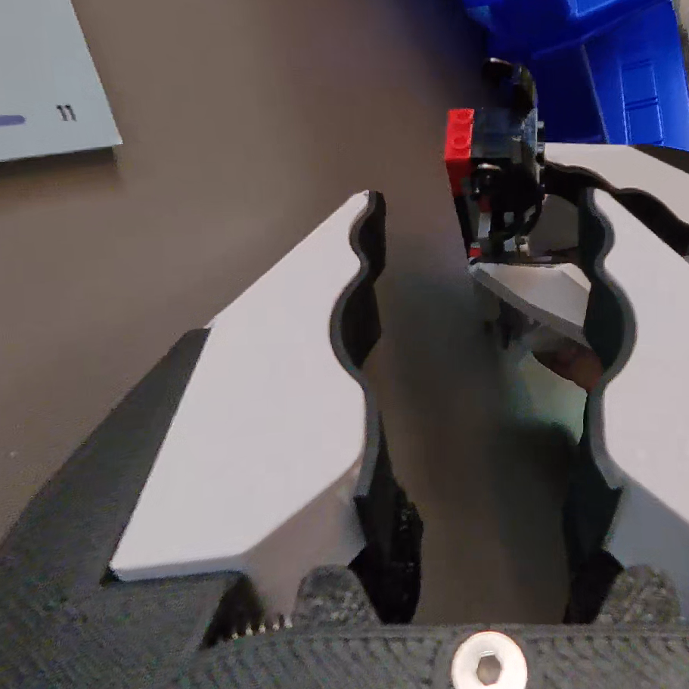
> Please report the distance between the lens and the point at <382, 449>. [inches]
The point at <382, 449> sits about 3.2 inches away.
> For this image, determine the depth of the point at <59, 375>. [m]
Depth: 0.099 meters.
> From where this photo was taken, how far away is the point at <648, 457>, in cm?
It's roughly 6.8 centimeters from the lens.
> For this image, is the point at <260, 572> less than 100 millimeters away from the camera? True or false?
True.
